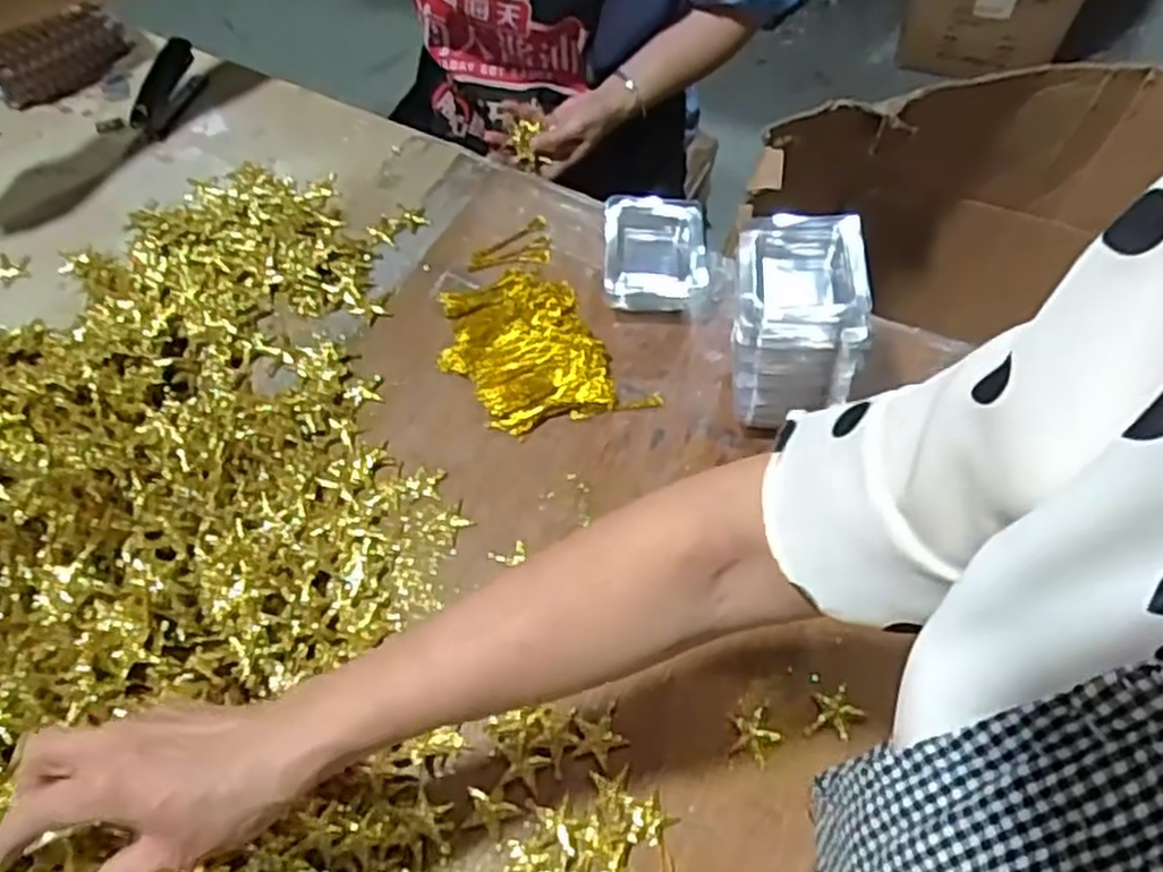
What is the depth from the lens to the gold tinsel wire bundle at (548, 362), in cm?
67.7
